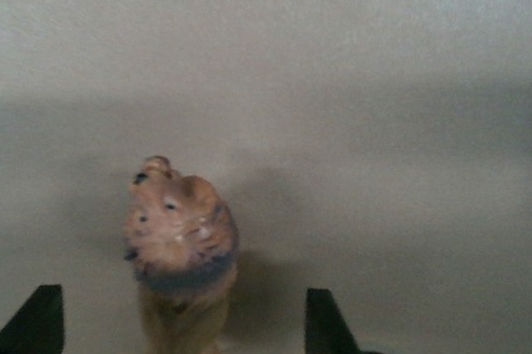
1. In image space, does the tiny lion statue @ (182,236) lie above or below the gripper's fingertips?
Above.
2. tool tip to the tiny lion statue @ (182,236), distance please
About 5.5 centimetres.
